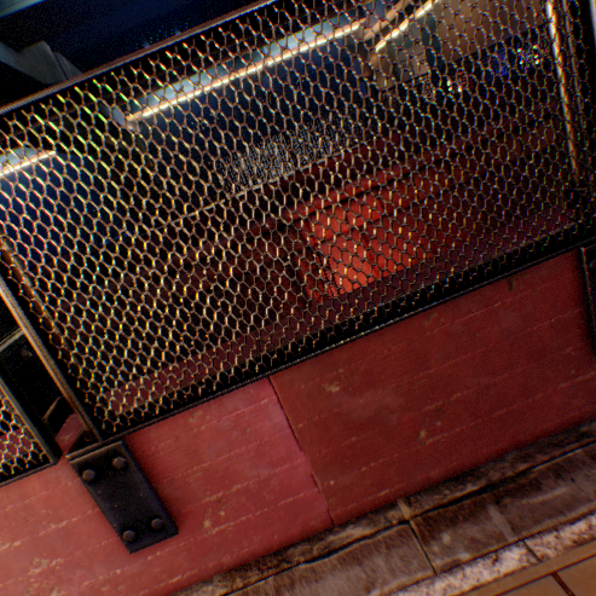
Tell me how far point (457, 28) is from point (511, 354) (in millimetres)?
34268

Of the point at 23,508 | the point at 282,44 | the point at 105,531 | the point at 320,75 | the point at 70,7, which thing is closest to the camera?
the point at 23,508

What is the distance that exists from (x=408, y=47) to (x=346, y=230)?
40.5 meters

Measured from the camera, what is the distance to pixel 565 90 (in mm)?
1423

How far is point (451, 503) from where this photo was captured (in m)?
1.98

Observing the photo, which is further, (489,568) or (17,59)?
(17,59)

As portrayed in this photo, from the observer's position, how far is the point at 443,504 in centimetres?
199

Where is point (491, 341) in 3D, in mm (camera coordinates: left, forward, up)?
(-893, 1907, -199)

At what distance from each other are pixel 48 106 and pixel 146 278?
1119 cm

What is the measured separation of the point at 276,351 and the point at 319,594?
117 centimetres

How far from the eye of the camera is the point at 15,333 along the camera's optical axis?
10548mm

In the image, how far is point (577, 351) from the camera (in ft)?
6.62

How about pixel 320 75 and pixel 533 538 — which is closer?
pixel 533 538

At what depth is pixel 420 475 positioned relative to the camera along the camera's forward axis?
207 cm

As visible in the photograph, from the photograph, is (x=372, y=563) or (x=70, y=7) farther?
(x=70, y=7)

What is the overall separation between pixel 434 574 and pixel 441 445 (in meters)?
0.54

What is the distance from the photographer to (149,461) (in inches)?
69.2

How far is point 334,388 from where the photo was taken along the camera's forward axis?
1.82m

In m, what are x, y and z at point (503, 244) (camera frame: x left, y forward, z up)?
(-1.03, 2.06, 0.28)

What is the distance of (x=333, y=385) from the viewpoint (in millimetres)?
1817

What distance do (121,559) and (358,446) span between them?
1289 mm

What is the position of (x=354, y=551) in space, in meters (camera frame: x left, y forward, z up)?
(-0.26, 1.92, -1.20)

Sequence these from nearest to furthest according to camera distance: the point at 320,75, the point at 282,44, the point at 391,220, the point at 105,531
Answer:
the point at 391,220 → the point at 105,531 → the point at 282,44 → the point at 320,75
